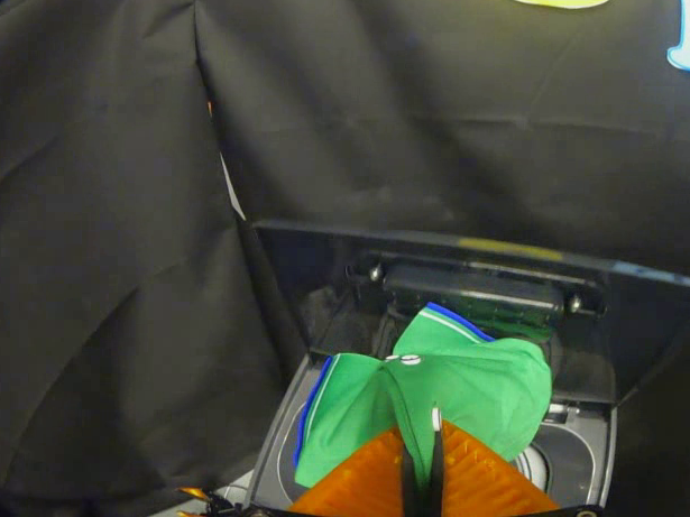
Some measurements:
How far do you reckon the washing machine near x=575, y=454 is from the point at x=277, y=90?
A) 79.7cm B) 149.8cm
A)
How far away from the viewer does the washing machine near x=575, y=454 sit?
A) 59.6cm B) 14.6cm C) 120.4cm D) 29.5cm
D)
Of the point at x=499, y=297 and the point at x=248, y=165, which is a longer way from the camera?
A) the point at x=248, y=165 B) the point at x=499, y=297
A)
